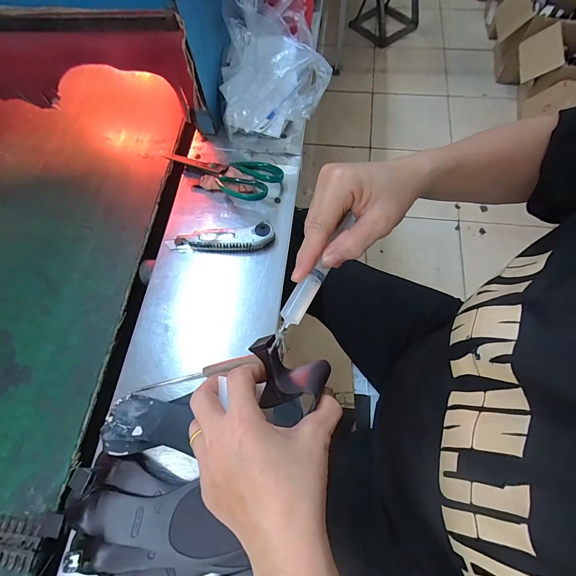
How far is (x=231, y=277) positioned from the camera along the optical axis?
0.465 metres

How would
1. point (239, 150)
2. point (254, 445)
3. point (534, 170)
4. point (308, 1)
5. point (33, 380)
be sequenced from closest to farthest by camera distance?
1. point (254, 445)
2. point (534, 170)
3. point (33, 380)
4. point (239, 150)
5. point (308, 1)

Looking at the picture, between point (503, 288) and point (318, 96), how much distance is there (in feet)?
1.376

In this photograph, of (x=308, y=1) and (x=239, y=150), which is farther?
(x=308, y=1)

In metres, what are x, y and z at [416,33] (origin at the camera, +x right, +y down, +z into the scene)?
(0.869, -1.719, 2.164)

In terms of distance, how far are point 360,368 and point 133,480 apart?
14.89 inches

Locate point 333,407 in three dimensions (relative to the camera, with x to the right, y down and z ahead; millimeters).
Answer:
(35, 93, 247)

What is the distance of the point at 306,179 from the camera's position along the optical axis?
5.360ft

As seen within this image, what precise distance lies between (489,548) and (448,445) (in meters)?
0.059

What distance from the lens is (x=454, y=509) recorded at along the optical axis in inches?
8.08

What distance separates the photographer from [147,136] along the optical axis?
625mm

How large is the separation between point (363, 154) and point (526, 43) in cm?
88.2

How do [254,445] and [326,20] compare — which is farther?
[326,20]

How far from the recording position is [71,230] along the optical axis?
0.536 meters

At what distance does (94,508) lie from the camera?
0.347m

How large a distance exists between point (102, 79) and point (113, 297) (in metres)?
0.500

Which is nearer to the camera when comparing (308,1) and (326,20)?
(308,1)

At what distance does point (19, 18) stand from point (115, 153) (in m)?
0.216

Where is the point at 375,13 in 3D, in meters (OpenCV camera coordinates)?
(0.578, -1.816, 2.119)

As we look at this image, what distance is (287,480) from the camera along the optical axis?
19.5 centimetres

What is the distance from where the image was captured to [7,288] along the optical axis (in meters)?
0.503

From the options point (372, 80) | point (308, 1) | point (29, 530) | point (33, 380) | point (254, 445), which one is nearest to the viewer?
point (254, 445)

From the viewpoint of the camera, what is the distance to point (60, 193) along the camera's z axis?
0.582m
